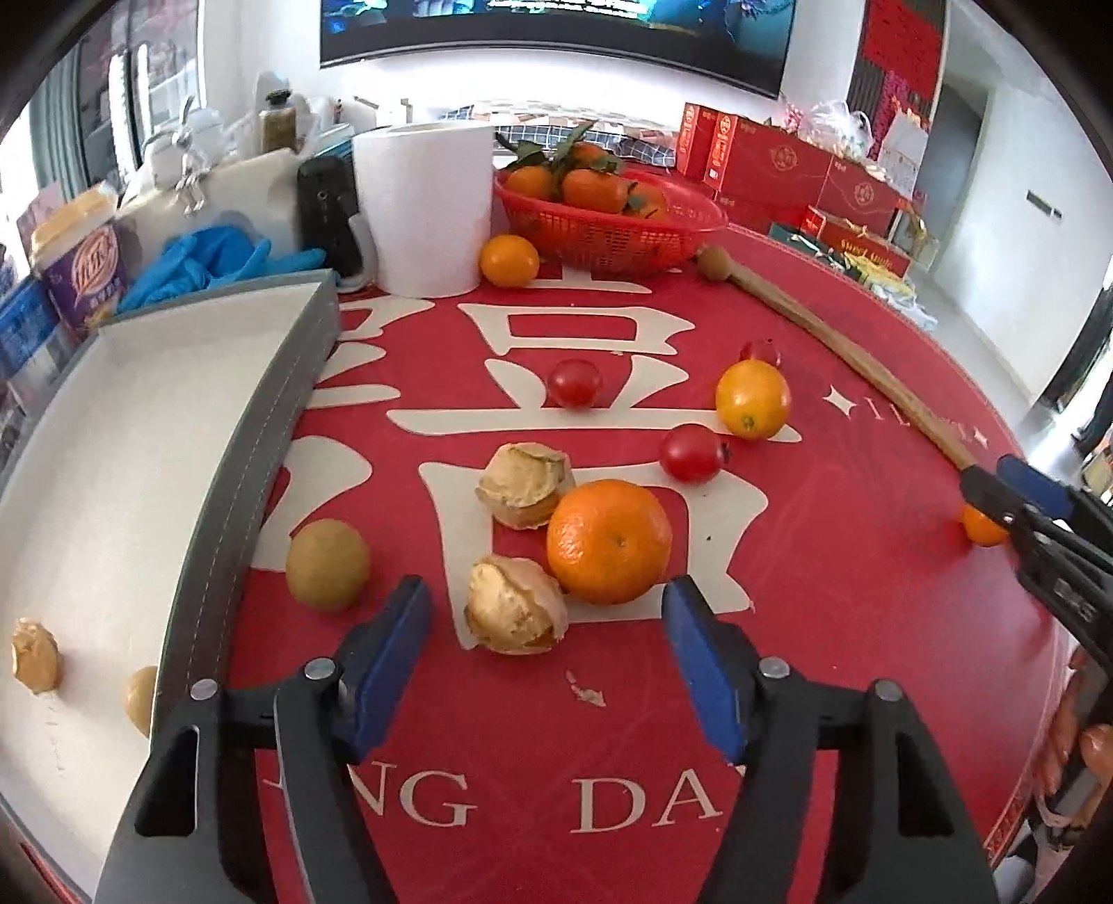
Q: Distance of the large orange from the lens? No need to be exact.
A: 107 mm
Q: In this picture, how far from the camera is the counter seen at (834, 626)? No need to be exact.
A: 122 mm
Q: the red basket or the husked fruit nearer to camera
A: The husked fruit
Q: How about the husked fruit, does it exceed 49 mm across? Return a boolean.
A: False
